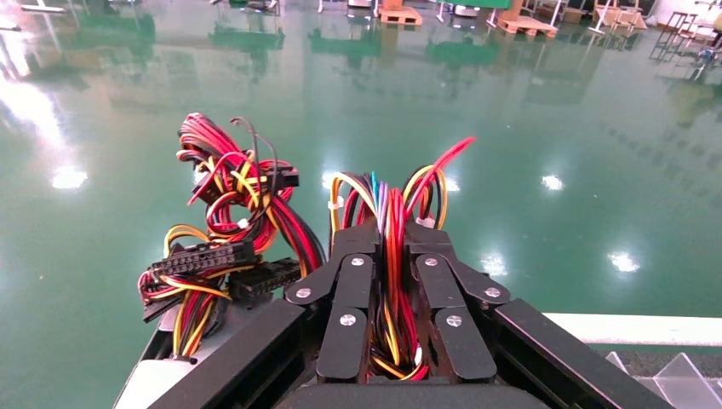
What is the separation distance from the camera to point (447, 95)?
3045 mm

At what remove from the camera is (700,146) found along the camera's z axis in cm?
263.7

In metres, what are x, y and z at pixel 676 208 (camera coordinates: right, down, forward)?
(1.756, -0.002, 2.061)

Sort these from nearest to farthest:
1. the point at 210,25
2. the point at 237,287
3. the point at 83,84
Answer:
the point at 237,287, the point at 83,84, the point at 210,25

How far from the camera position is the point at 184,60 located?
318.6 centimetres

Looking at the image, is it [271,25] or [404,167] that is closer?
[404,167]

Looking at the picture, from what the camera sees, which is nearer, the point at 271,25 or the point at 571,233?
the point at 571,233

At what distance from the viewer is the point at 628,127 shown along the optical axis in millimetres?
2807

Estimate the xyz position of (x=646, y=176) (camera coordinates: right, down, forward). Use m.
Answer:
(1.762, -0.198, 2.289)

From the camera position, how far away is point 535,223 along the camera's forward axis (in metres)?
1.881

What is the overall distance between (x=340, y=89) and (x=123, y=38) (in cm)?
222.2

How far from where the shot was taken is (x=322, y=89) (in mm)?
2960

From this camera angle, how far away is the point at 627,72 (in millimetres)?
3773

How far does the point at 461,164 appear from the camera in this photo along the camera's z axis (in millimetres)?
2272

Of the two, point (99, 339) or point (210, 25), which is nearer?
point (99, 339)

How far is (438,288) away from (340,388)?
0.046 meters

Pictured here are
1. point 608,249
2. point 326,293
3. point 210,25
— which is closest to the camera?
point 326,293

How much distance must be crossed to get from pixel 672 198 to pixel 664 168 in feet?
1.176

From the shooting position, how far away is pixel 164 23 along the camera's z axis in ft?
12.669

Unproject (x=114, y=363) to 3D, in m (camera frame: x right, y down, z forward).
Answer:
(-0.810, 0.503, 1.196)

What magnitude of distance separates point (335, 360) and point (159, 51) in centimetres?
396.1

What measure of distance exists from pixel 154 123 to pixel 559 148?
266.9 cm

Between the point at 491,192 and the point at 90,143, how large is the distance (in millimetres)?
2315
